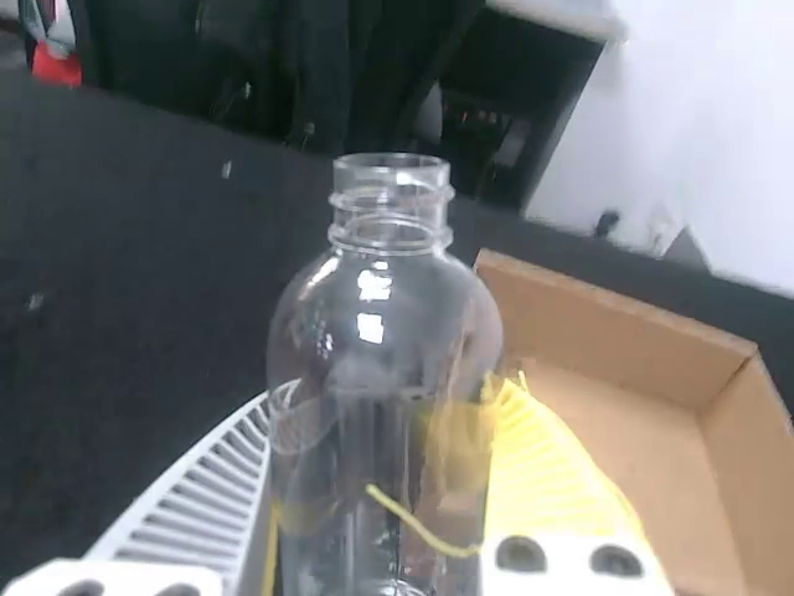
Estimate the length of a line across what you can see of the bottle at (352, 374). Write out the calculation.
Real size ≈ 3.8 cm
Edge pixels: (268, 374), (488, 374)
Size in pixels = 488 − 268 = 220 px
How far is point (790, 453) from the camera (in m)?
0.290
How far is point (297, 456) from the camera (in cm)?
9.4
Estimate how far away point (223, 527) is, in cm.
8.7
